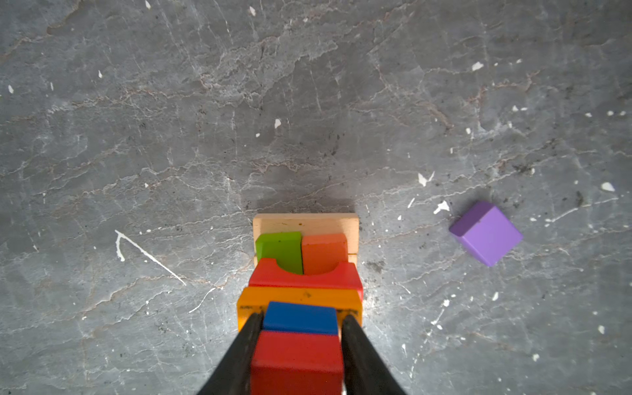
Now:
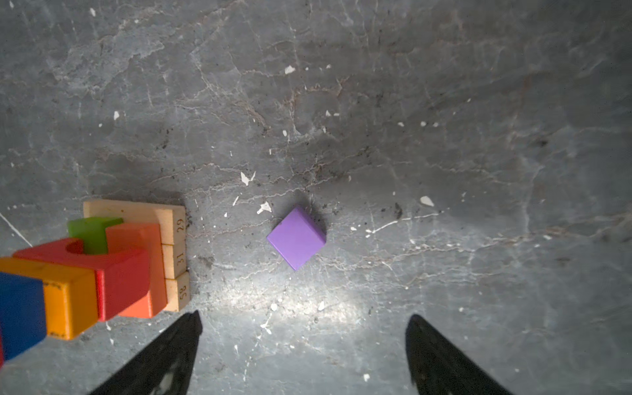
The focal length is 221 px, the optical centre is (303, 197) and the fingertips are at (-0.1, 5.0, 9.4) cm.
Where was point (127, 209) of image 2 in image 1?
[306, 222]
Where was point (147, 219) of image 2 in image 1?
[330, 230]
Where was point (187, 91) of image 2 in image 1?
[362, 93]
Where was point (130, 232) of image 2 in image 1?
[332, 245]
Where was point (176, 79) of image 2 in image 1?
[351, 81]
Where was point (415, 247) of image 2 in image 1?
[593, 231]
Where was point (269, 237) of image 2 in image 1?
[462, 236]
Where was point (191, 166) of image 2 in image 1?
[363, 171]
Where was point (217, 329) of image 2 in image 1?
[385, 332]
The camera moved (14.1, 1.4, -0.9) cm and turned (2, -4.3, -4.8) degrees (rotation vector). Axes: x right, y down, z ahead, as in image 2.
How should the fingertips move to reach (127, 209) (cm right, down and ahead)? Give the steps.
In image 1: (306, 222)
Lens distortion: small
Without the rotation = (306, 222) rotated by (-2, 4.3, 4.8) degrees = (320, 231)
Disparity in x = 320 − 127 = 193 px
Pixels from centre = 320 − 303 = 17 px
Depth = (focal length × move right − pixels from centre × move ahead) / disparity = (221 × 14.1 − 17 × (-0.9)) / 193 = (3116.1 − (-15.3)) / 193 = 3131.4 / 193 = 16.2 cm
Right of the camera = (x − centre x) × depth / focal length = (127 − 303) × 16.2 / 221 = -12.9 cm
Down from the camera = (y − centre y) × depth / focal length = (209 − 197) × 16.2 / 221 = 0.9 cm
From the fingertips = (right, down, depth) − fingertips = (-12.9, 0.9, 16.2) − (-0.1, 5.0, 9.4) = (-12.8, -4.1, 6.8) cm
Between the fingers? no
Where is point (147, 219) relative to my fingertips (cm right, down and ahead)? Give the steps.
In image 1: (330, 230)
Lens distortion: small
Without the rotation = (330, 230) rotated by (-2, 4.3, 4.8) degrees = (344, 241)
Disparity in x = 344 − 147 = 197 px
Pixels from centre = 344 − 303 = 41 px
Depth = (focal length × move right − pixels from centre × move ahead) / disparity = (221 × 14.1 − 41 × (-0.9)) / 197 = (3116.1 − (-36.9)) / 197 = 3153 / 197 = 16.0 cm
Right of the camera = (x − centre x) × depth / focal length = (147 − 303) × 16.0 / 221 = -11.3 cm
Down from the camera = (y − centre y) × depth / focal length = (219 − 197) × 16.0 / 221 = 1.6 cm
From the fingertips = (right, down, depth) − fingertips = (-11.3, 1.6, 16.0) − (-0.1, 5.0, 9.4) = (-11.2, -3.4, 6.6) cm
Between the fingers? no
